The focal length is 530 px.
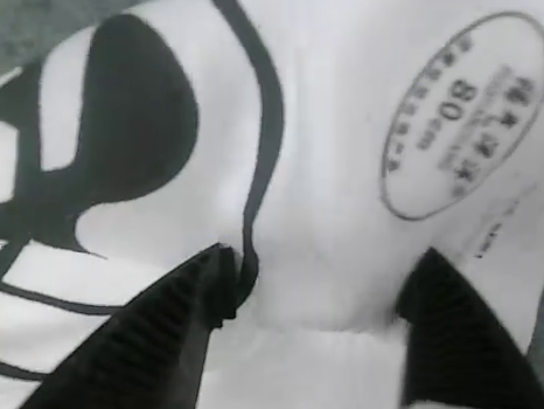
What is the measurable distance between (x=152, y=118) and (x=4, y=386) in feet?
0.408

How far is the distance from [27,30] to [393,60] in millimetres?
80

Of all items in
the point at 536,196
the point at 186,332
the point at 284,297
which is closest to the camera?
the point at 186,332

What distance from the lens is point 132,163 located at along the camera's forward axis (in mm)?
132

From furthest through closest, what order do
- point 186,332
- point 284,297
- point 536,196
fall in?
point 284,297 > point 536,196 > point 186,332

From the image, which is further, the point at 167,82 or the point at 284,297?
the point at 284,297

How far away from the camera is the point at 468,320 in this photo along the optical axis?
0.100 m

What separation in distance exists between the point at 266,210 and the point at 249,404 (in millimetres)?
83

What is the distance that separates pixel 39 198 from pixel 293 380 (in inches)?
3.74

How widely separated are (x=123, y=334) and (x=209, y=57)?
5.9 centimetres

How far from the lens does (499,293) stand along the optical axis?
0.139 meters

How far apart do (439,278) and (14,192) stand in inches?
4.32

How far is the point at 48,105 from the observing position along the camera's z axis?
4.95 inches

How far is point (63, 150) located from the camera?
13.2cm

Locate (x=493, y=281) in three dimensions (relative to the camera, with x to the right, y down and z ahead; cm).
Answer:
(5.6, 1.9, 13.7)

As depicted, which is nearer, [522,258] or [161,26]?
[161,26]

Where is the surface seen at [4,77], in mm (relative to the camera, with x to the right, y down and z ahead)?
(-63, -30, 123)

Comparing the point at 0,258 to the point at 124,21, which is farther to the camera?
the point at 0,258

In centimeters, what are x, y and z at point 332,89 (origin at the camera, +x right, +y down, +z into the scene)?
(1.3, -2.4, 11.2)

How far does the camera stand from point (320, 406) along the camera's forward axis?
0.581 feet

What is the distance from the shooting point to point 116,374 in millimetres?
87

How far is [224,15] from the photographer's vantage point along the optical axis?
10.9 cm

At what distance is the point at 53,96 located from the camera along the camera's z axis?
0.407 ft
